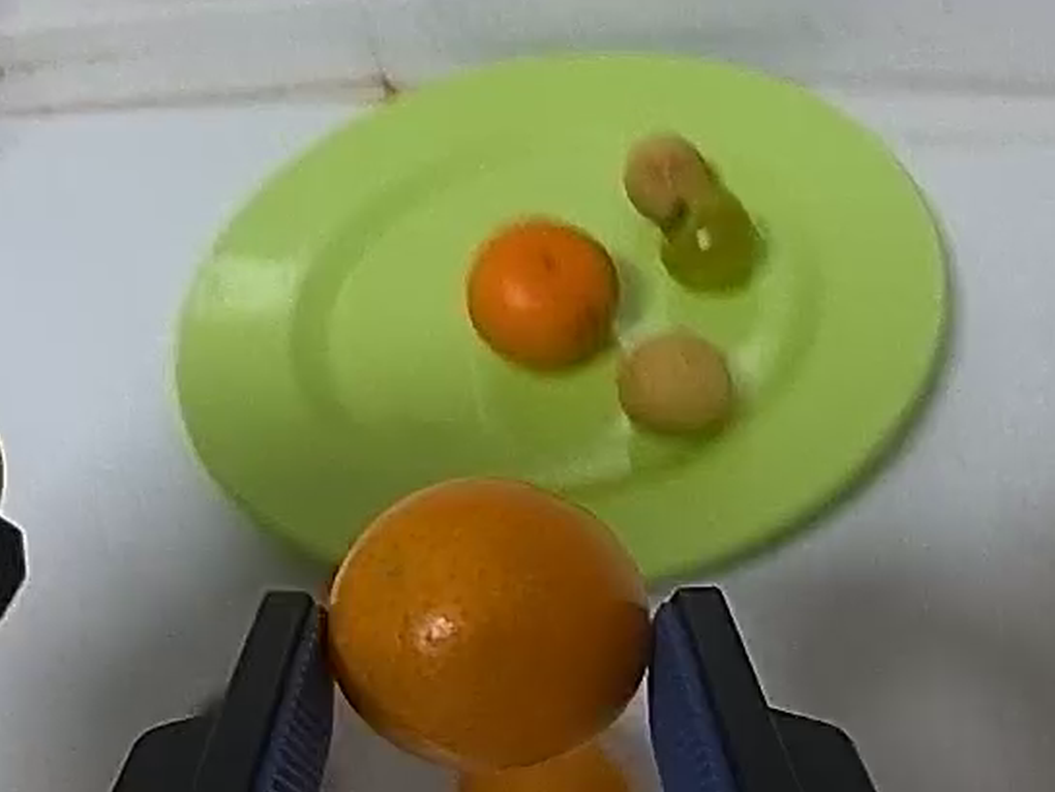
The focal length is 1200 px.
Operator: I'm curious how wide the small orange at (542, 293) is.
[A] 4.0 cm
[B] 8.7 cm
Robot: A
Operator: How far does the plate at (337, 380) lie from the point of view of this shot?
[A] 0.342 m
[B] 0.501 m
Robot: A
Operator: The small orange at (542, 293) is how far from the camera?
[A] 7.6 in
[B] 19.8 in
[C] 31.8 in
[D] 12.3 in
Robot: D
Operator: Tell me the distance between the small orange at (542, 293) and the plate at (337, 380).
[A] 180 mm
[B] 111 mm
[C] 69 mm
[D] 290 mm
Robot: C
